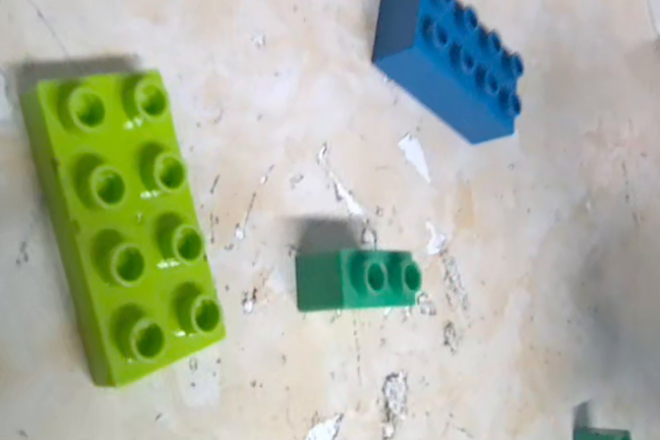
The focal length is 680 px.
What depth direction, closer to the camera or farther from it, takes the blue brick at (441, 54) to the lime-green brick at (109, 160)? closer
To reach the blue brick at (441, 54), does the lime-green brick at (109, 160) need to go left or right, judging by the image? right
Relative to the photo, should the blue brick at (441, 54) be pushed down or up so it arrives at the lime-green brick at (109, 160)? down
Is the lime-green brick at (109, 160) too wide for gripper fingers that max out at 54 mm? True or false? false
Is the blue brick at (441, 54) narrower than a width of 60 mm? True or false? true
